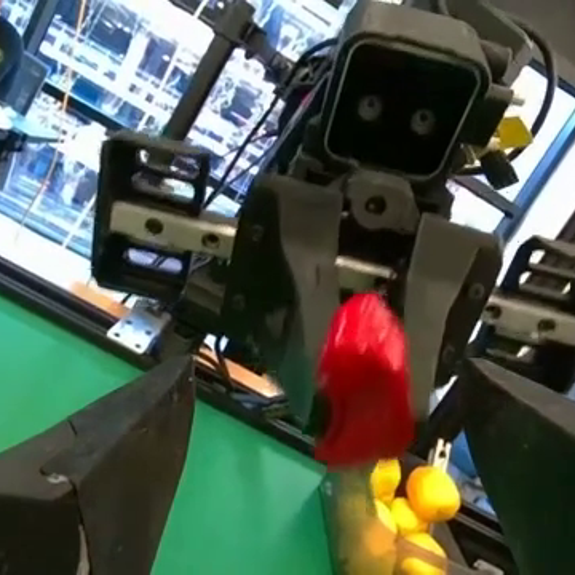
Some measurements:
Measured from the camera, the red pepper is 4.0 in away.
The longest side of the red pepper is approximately 1.4 in.
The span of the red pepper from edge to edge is 0.7 in.
